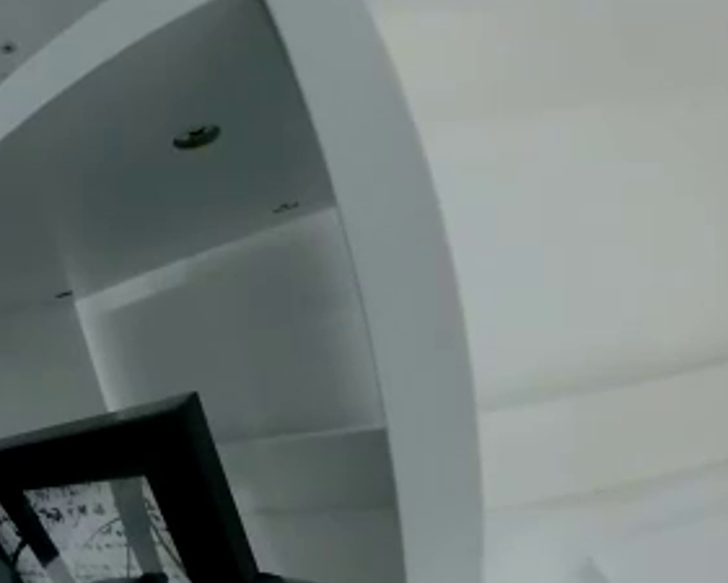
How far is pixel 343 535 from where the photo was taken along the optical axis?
0.959ft

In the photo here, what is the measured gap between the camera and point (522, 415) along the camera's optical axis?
0.297 metres

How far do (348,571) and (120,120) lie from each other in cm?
35.0

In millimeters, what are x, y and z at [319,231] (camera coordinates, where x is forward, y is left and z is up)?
(316, 33, 47)

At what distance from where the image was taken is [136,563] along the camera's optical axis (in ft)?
0.275

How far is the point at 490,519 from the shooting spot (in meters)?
0.287

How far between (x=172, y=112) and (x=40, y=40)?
338 millimetres

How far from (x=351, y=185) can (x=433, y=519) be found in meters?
0.057

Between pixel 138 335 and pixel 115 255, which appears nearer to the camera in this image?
pixel 115 255

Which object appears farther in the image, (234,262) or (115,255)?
(234,262)

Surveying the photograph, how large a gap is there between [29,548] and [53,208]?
0.122 m

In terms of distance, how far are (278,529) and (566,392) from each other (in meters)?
0.254

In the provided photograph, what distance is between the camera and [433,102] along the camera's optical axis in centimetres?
30.9

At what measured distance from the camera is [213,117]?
103 mm

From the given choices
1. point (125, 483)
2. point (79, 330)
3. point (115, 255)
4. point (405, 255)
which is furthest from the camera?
point (79, 330)

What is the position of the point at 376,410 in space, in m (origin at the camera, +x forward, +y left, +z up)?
(0.316, -0.013, -0.094)

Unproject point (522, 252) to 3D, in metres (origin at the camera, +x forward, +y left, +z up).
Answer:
(0.307, -0.116, 0.030)

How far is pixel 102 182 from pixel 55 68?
0.054 meters

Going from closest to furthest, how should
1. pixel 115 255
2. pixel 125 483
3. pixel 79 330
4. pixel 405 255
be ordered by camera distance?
1. pixel 405 255
2. pixel 125 483
3. pixel 115 255
4. pixel 79 330

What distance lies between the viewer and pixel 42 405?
22.0 centimetres

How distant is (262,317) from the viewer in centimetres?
31.5

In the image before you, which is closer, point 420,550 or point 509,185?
point 420,550

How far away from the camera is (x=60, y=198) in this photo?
0.105 meters
